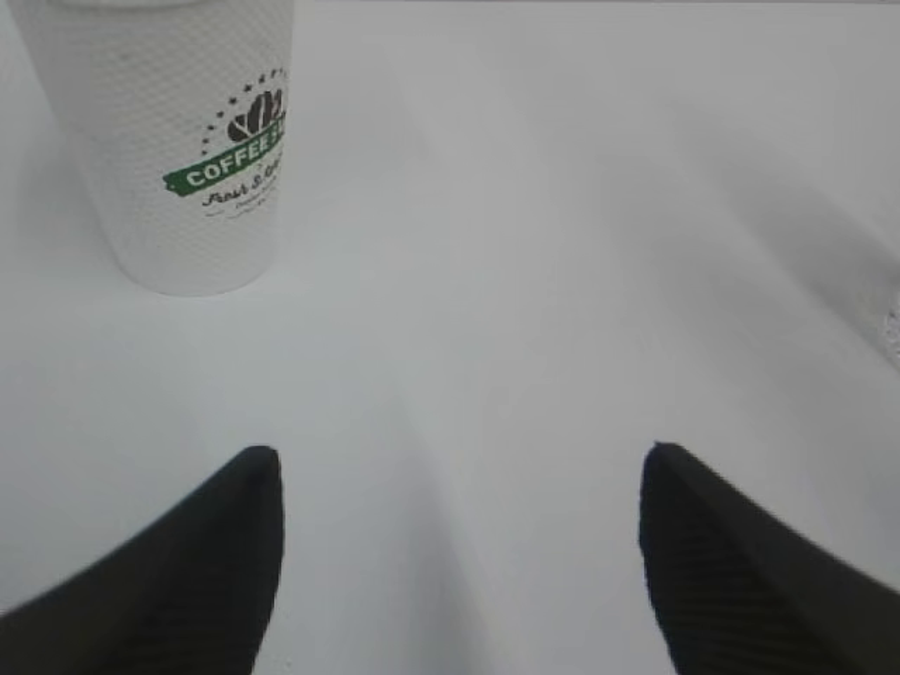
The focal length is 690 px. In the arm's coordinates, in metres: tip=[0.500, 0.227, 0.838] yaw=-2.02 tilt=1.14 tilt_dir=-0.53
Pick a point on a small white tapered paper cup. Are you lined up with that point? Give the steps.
Small white tapered paper cup: at (168, 139)
Spot straight below the gripper: (404, 655)
Error right in the picture ~ -0.080 m
Error up in the picture ~ 0.107 m
Picture right, in the arm's axes = (cos(yaw), sin(yaw)) = (cos(-2.02), sin(-2.02)) = (-0.434, -0.901)
Picture up, in the arm's axes = (-sin(yaw), cos(yaw)) = (0.901, -0.434)
Move = error right * picture right + error up * picture up = -0.080 * (-0.434, -0.901) + 0.107 * (0.901, -0.434) = (0.131, 0.026) m
Goal = tip + move = (0.500, 0.227) + (0.131, 0.026) = (0.631, 0.253) m
Distance to move = sqrt(0.131**2 + 0.026**2) = 0.134 m
Lined up (within 0.02 m)? 0.134 >= 0.02, so no
